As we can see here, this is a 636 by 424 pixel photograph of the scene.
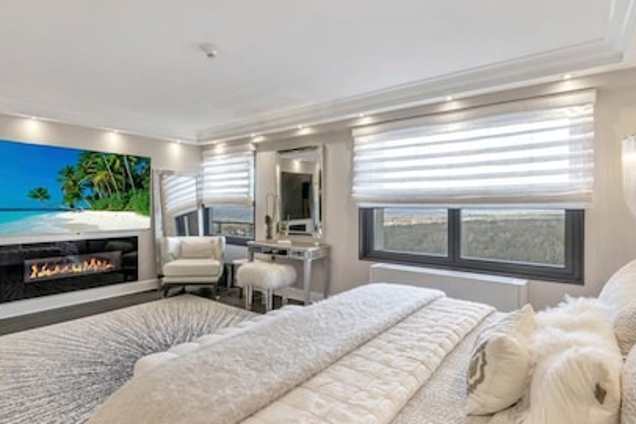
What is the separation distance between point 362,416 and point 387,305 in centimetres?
109

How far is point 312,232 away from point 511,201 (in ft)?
8.05

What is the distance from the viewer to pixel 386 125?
4.19m

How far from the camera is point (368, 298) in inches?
94.2

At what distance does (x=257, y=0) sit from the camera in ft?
7.16

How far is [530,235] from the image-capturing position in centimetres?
357

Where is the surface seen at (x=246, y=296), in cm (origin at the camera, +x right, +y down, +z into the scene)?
(-96, 112, 480)

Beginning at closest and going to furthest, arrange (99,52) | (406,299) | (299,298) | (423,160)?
(406,299) < (99,52) < (423,160) < (299,298)

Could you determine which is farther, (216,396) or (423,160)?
(423,160)

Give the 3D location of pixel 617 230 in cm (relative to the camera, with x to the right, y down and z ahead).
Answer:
(245, 15, 307)

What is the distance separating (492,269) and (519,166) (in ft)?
3.49

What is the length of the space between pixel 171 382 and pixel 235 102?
11.9 ft

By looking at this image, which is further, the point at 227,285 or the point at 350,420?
the point at 227,285

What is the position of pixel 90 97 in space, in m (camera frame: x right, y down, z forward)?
(-2.69, -1.35, 4.14)

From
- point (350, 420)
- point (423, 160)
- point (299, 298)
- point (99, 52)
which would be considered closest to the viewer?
point (350, 420)

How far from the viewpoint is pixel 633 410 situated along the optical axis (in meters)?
0.90

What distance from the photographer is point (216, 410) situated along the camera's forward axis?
45.1 inches

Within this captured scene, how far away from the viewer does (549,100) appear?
3.26 metres

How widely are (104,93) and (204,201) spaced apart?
2.54 meters

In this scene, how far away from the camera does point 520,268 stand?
11.7ft

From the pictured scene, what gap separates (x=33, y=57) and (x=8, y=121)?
1.83 metres

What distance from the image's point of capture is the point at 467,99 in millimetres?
3686
